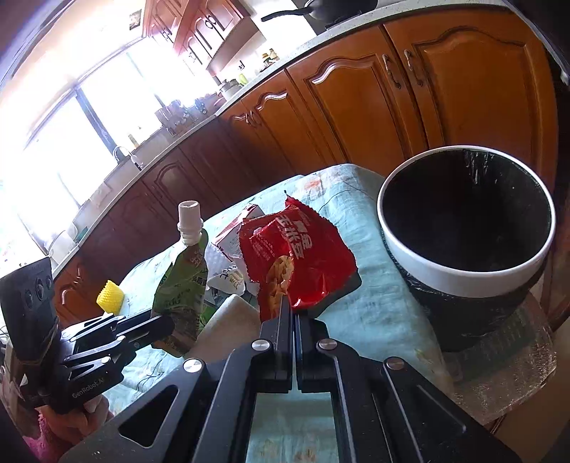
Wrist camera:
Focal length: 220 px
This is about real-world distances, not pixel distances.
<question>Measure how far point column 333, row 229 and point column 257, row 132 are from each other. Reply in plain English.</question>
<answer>Around 50.6 inches, point to point.</answer>
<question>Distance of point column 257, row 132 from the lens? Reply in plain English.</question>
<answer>Point column 257, row 132 sits about 47.3 inches away.</answer>
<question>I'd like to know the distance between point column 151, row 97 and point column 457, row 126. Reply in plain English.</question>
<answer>Around 95.6 inches, point to point.</answer>
